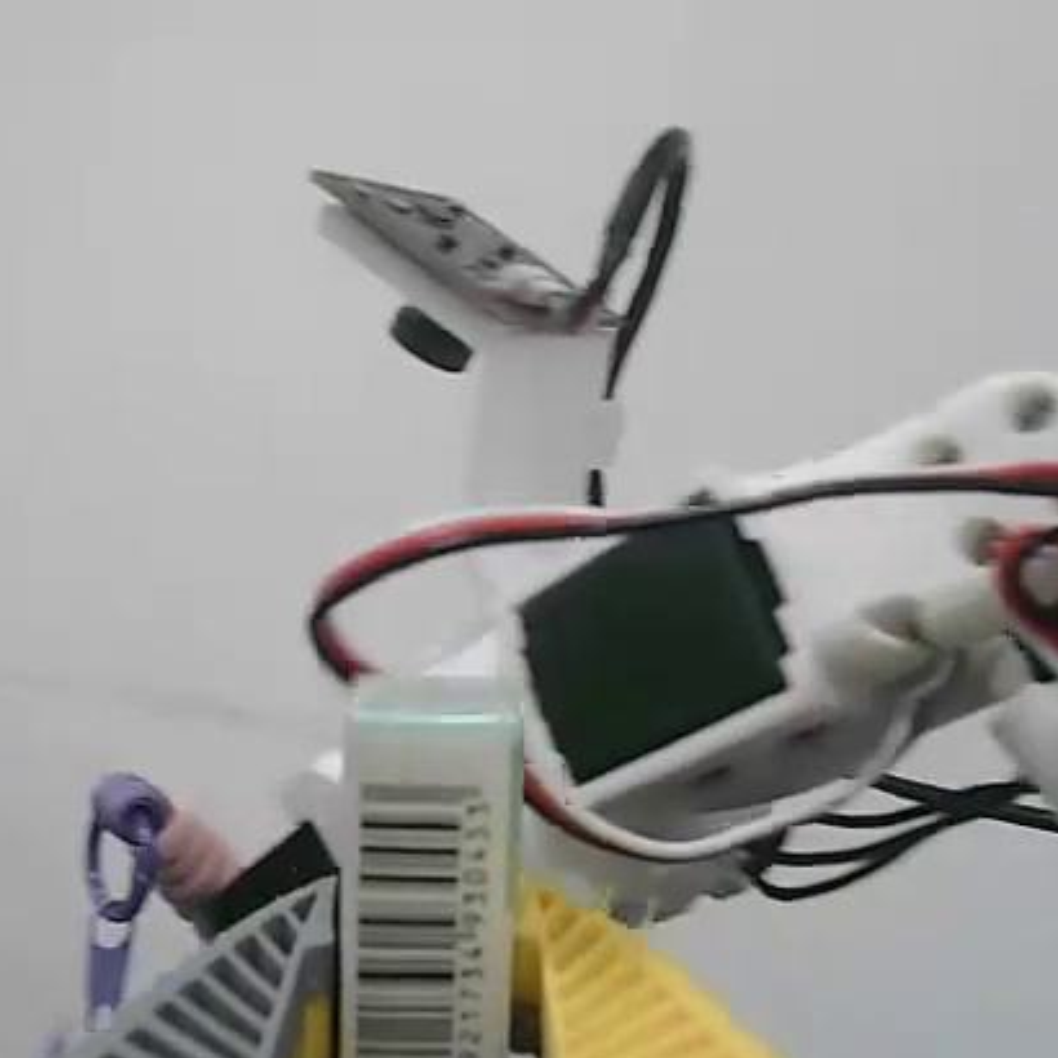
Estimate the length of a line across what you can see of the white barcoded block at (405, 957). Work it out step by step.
Actual size: about 1.7 cm
Endpoints: (342, 956), (512, 959)
Size in the image = sqrt((512 - 342)^2 + (959 - 956)^2) = 170 px
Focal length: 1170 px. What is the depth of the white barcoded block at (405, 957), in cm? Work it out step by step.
Depth = focal length * actual size / size in the image = 1170 * 1.7 / 170 = 11.7 cm
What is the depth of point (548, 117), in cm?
77.9
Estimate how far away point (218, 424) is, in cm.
90.6
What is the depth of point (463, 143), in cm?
80.9
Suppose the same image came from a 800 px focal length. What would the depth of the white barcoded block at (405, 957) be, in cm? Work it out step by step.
Depth = focal length * actual size / size in the image = 800 * 1.7 / 170 = 8.0 cm
